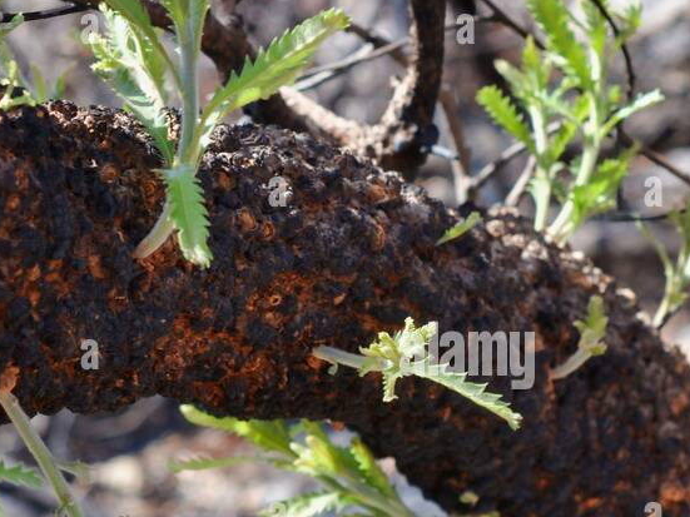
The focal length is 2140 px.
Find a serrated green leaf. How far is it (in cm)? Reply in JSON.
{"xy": [273, 65], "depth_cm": 65.1}
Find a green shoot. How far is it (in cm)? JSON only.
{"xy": [175, 71], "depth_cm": 65.6}
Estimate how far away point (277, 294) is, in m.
0.72
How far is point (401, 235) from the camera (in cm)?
75.3
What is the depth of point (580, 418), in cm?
81.6
